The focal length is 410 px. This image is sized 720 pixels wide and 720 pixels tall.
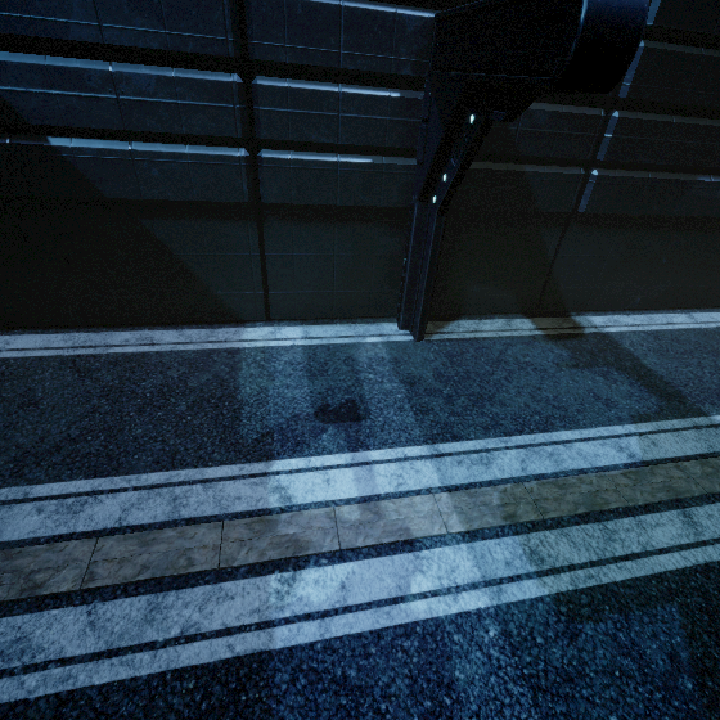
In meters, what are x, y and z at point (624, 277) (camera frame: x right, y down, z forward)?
(6.10, -1.90, 9.26)

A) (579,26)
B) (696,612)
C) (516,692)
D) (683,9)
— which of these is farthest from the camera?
(683,9)

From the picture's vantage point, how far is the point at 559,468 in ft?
18.3

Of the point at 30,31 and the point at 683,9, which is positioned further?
the point at 683,9

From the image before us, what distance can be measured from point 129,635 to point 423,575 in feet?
9.15

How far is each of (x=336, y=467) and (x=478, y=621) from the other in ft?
7.87

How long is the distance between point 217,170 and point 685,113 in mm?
8348

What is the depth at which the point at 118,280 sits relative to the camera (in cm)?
745

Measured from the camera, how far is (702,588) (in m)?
4.21

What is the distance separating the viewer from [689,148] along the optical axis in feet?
24.9

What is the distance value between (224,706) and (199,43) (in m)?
7.44

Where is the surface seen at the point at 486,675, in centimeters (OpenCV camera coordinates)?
(113, 281, 350)

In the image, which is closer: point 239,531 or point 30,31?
point 239,531

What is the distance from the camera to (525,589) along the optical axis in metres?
4.14

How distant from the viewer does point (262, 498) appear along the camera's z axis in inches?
195

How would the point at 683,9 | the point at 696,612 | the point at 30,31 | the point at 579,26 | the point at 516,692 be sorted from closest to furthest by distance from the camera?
the point at 579,26, the point at 516,692, the point at 696,612, the point at 30,31, the point at 683,9

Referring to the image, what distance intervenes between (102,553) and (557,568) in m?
4.82

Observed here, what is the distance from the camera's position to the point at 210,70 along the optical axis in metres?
6.03

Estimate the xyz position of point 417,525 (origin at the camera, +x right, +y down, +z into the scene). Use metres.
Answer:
(0.68, 1.93, 4.69)

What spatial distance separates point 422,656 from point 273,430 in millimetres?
3363

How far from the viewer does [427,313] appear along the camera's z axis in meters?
7.80

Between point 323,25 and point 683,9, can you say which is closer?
point 323,25

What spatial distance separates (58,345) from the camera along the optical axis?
24.1 feet
